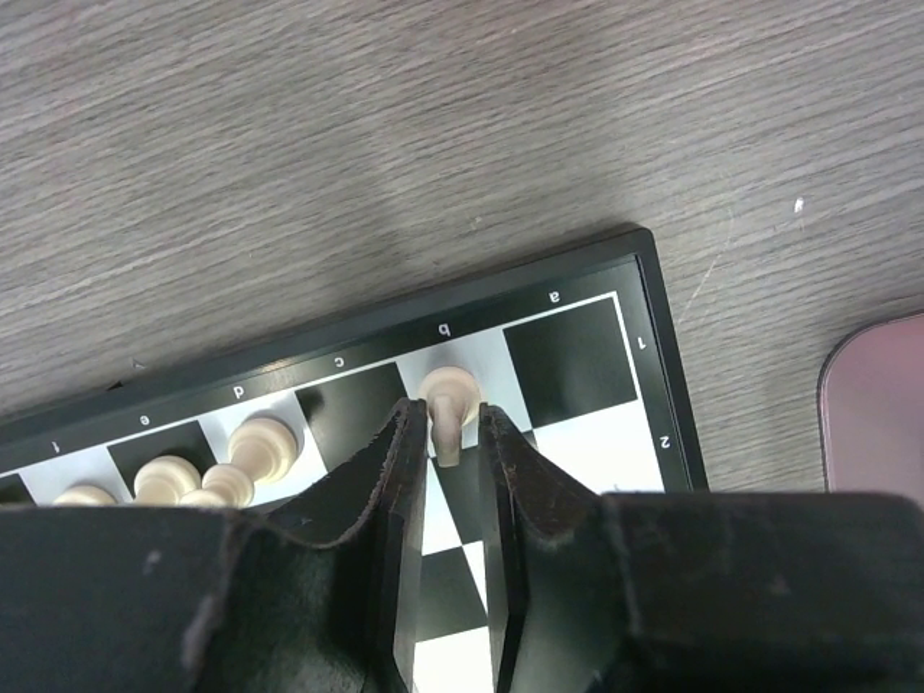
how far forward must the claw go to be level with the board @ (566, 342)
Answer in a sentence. Counting only the direction the gripper points, the board is ahead of the jaw tips by 2.1 centimeters.
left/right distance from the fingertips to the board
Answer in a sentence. Taken left-right from the claw, the board is located 3.2 centimeters to the right.
